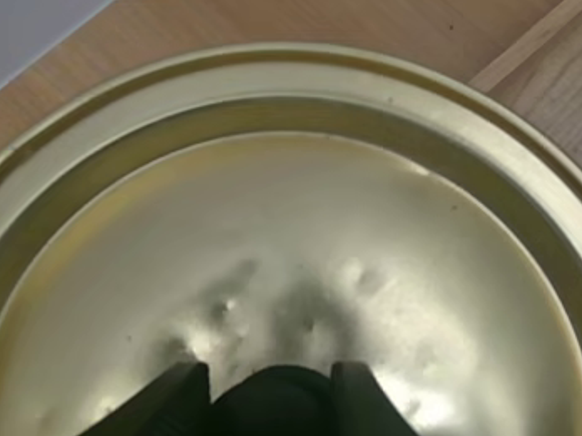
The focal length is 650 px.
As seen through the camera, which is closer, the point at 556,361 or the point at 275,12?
the point at 556,361

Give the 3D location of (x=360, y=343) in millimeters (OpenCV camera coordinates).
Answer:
(16, 28, 146)

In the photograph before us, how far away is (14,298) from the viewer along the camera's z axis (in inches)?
5.93

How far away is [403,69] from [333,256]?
4.5cm

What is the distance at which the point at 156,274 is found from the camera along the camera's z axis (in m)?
0.151

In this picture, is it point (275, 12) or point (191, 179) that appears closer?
point (191, 179)

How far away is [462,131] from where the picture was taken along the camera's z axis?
141mm

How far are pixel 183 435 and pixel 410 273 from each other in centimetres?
6.3

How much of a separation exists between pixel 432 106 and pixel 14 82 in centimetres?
21.9

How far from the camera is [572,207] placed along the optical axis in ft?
0.444

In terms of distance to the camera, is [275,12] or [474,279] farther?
[275,12]

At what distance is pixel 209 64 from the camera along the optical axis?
14.8cm

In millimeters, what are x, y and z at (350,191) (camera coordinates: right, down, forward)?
(14, -6, 149)

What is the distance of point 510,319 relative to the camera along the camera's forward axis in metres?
0.142

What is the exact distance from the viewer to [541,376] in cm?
13.9

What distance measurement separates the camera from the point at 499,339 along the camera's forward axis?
142 millimetres

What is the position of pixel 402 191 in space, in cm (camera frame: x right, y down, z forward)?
(2.6, -0.6, 14.8)

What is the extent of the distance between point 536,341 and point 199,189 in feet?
0.273

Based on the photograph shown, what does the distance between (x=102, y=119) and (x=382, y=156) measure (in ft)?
0.207

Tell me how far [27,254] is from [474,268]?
100 millimetres

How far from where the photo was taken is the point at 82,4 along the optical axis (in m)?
0.304
